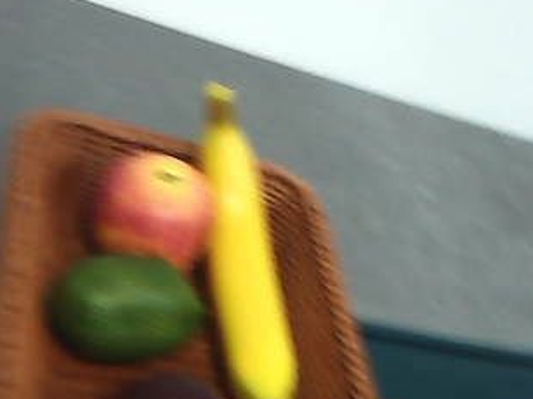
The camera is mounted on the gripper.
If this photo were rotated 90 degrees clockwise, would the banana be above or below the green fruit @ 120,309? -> below
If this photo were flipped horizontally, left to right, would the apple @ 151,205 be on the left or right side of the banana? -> right
